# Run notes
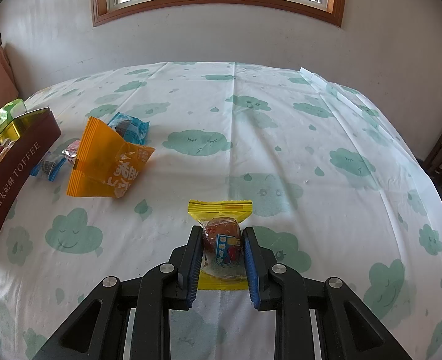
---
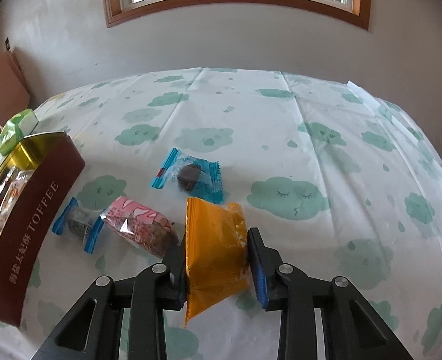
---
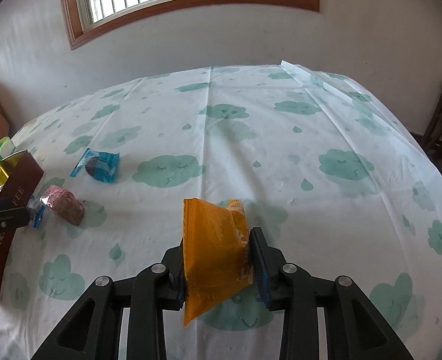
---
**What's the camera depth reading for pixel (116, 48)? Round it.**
About 82 cm

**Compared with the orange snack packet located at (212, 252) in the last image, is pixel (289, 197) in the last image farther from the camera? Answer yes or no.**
Yes

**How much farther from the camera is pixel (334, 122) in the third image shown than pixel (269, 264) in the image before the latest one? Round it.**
14 cm

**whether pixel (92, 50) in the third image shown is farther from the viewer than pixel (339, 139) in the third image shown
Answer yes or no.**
Yes

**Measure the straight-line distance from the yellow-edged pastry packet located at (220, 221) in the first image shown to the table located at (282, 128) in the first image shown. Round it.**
About 16 cm

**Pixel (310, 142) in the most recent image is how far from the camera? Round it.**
About 19 cm

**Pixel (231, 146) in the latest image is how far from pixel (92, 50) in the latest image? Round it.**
About 130 cm

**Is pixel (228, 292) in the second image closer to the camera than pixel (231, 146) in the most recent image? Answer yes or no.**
Yes

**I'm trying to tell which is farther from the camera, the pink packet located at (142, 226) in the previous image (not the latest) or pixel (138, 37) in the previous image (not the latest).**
Pixel (138, 37) in the previous image (not the latest)

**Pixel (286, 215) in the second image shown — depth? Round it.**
About 14 cm

